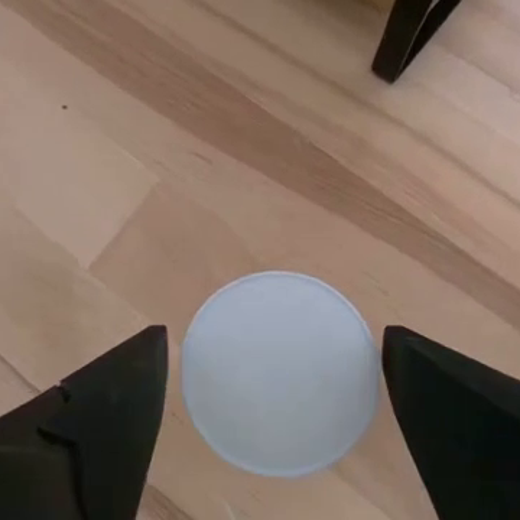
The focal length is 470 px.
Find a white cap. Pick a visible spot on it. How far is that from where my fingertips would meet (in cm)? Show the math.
Where the fingertips would meet: at (282, 343), depth ≈ 10.9 cm
White cap: at (279, 354), depth ≈ 10.6 cm
Ahead = object depth - fingertip depth = 10.6 - 10.9 = -0.3 cm
Right of the fingertips ≈ -0.1 cm
Down from the fingertips ≈ 0.2 cm
Straight-line distance = √(ahead² + right² + down²) = √((-0.3)² + (-0.1)² + 0.2²) = 0.4 cm
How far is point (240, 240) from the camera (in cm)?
18.2
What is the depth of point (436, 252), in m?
0.177
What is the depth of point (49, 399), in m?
0.070
